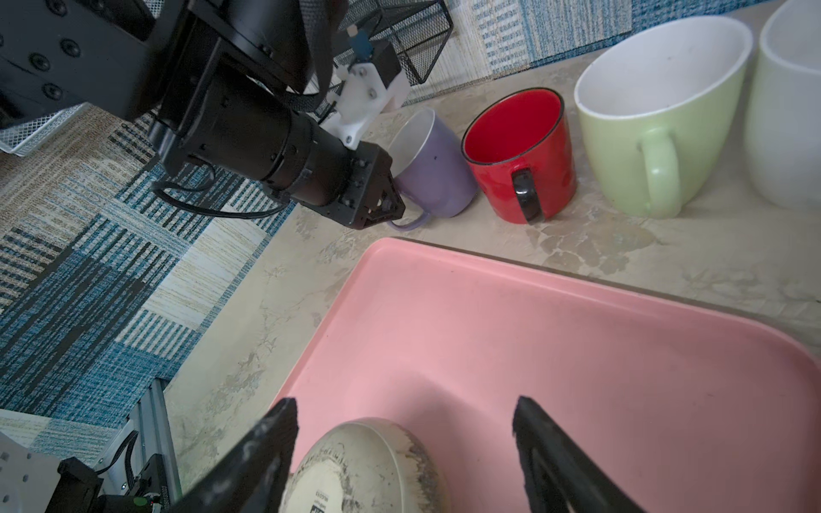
Exceeds 5 cm in width: the red mug? (yes/no)
Answer: Yes.
